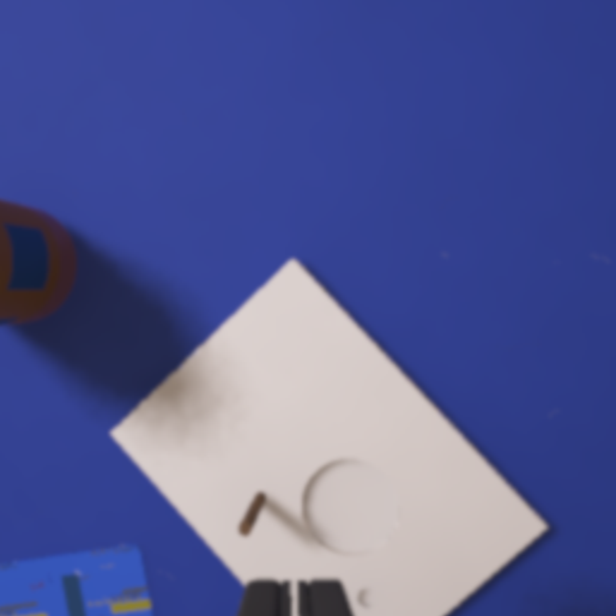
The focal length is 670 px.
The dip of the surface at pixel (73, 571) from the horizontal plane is 0 deg.
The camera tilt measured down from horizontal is 84 deg.
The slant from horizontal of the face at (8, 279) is 90 deg.
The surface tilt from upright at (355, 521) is 90 deg.
